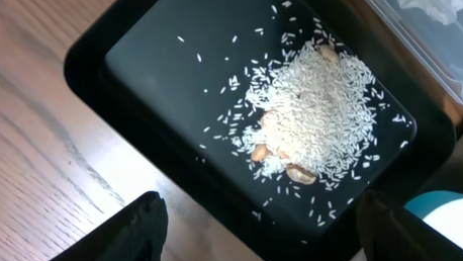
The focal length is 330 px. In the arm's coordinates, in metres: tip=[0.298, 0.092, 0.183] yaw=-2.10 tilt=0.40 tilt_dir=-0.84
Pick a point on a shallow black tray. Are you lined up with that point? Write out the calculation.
Shallow black tray: at (102, 77)
Going straight down, the gripper lands at: (229, 115)
Gap right in the image ~ -0.104 m
Gap up in the image ~ 0.032 m
Image right, in the arm's axes = (cos(yaw), sin(yaw)) = (cos(-2.10), sin(-2.10)) = (-0.505, -0.863)
Image up, in the arm's axes = (-sin(yaw), cos(yaw)) = (0.863, -0.505)
Move = gap right * image right + gap up * image up = -0.104 * (-0.505, -0.863) + 0.032 * (0.863, -0.505) = (0.080, 0.074) m
Target = tip + move = (0.298, 0.092) + (0.080, 0.074) = (0.378, 0.166) m
Distance to move = sqrt(0.080**2 + 0.074**2) = 0.109 m
Lined up (within 0.02 m)? 0.109 >= 0.02, so no
